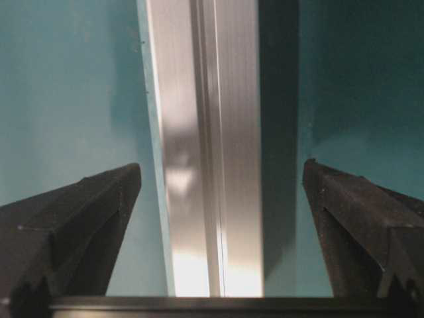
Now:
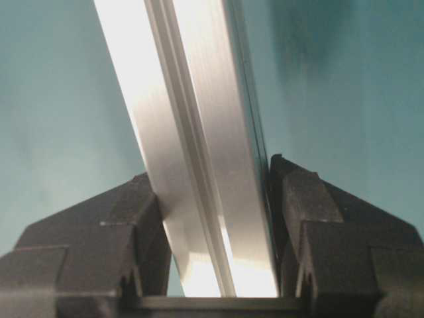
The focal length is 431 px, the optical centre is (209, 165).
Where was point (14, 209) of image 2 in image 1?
out of view
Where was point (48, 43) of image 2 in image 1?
out of view
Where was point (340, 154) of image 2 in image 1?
out of view
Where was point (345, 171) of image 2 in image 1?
out of view
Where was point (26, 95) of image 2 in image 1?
out of view
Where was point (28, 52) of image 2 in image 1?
out of view
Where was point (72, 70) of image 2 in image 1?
out of view
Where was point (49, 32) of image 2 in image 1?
out of view
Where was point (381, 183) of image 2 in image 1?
out of view
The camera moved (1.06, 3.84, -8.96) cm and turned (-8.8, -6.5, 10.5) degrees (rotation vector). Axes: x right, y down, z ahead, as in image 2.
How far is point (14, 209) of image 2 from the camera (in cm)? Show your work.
Match in image 1: out of view, so can't triangulate
Depth by eye ≈ 33.3 cm
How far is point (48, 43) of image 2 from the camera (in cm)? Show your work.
Match in image 1: out of view, so can't triangulate
Depth by eye ≈ 27.0 cm
